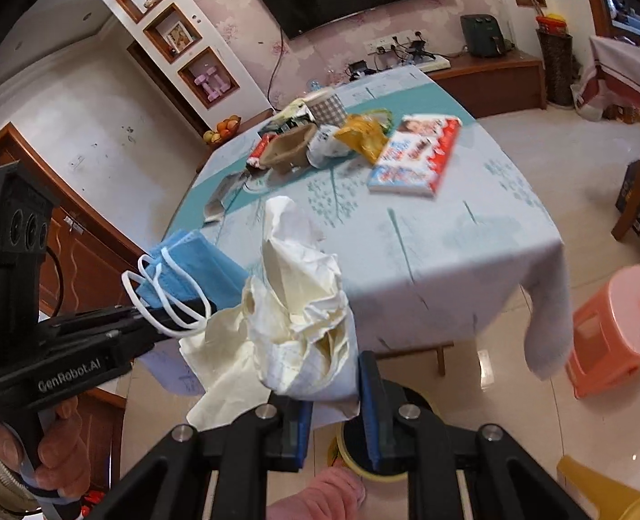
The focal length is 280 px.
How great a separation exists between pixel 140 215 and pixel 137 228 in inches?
5.49

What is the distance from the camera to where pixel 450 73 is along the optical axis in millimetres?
1141

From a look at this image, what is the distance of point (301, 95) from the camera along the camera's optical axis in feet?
5.365

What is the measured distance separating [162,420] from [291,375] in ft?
5.187

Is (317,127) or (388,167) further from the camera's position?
(317,127)

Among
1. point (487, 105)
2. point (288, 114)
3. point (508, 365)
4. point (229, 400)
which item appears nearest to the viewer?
point (229, 400)

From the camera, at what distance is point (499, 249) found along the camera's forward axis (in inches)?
7.78

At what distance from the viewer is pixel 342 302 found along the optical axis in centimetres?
9.3

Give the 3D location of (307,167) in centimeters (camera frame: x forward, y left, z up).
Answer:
(42.5, 2.1, 14.8)

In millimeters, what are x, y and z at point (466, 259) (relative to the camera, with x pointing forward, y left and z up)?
(209, -123, 2)

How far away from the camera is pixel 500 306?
247 mm

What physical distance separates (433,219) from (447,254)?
0.148 feet

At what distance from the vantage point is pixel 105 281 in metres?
1.766

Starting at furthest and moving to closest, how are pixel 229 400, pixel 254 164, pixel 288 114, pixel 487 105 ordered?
pixel 487 105
pixel 288 114
pixel 254 164
pixel 229 400

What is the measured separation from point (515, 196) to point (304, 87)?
178.1 cm

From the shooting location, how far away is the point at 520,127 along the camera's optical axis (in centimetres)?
114.3

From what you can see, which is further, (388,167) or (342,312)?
(388,167)

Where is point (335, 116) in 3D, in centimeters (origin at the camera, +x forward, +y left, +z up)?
(40.3, -2.1, 23.2)

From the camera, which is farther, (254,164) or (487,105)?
(487,105)

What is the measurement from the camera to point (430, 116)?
1.103 ft

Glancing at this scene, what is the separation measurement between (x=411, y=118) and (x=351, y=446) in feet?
2.221

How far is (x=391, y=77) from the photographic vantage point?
556mm

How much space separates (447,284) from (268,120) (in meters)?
0.711
